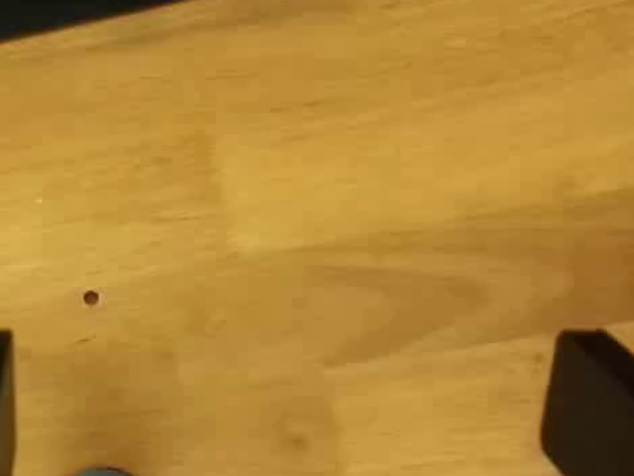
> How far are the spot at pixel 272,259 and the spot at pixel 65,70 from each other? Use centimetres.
15.3 centimetres
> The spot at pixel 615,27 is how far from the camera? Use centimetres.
It's about 53.3 centimetres away.
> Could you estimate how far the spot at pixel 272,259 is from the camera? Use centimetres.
It's 55.9 centimetres away.
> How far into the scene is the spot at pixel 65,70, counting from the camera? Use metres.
Around 0.518 metres.
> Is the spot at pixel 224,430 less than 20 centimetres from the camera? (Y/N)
N
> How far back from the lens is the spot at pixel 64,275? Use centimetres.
It's 55.4 centimetres away.
